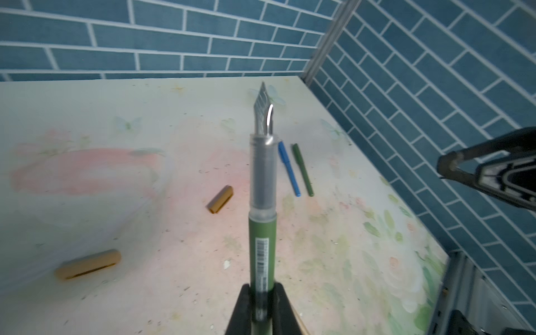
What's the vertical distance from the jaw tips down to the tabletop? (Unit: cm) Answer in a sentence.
To bring its tips level with the tabletop, the hand must descend 20.1 cm.
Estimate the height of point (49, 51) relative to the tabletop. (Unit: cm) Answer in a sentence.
Relative to the tabletop, the height of point (49, 51) is 4.2 cm.
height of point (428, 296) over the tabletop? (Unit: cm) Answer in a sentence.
Point (428, 296) is 0.0 cm above the tabletop.
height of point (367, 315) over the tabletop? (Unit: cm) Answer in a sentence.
Measured up from the tabletop, point (367, 315) is at 0.0 cm.
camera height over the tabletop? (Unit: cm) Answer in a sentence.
The camera is 30.0 cm above the tabletop.
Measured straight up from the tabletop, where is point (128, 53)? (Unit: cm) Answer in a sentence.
Measured up from the tabletop, point (128, 53) is at 4.4 cm.
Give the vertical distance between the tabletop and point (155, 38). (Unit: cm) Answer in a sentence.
Point (155, 38) is 7.3 cm above the tabletop.
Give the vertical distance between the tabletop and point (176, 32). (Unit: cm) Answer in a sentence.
Measured up from the tabletop, point (176, 32) is at 8.7 cm.
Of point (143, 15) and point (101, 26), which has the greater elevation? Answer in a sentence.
The one that's higher is point (143, 15).
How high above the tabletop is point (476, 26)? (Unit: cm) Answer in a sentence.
Point (476, 26) is 31.8 cm above the tabletop.
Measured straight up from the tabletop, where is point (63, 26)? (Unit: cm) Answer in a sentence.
Relative to the tabletop, the height of point (63, 26) is 7.8 cm.
